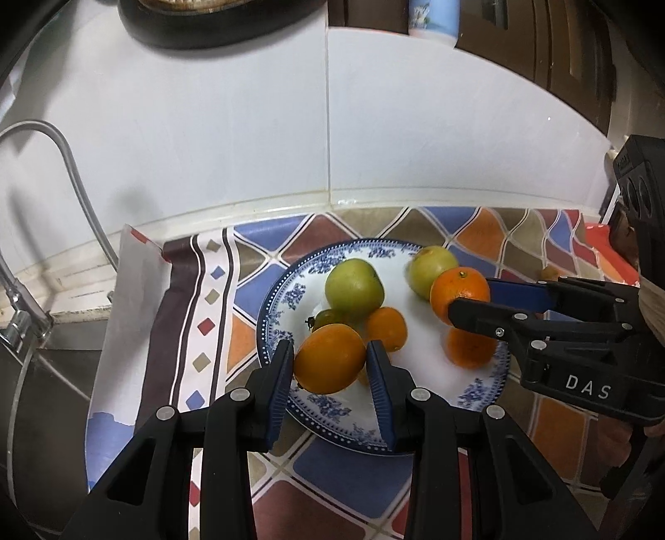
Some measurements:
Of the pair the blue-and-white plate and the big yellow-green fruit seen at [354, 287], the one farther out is the big yellow-green fruit.
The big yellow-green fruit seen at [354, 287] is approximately 45mm in width.
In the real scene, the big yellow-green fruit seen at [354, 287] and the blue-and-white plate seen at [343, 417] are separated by 95mm, point to point.
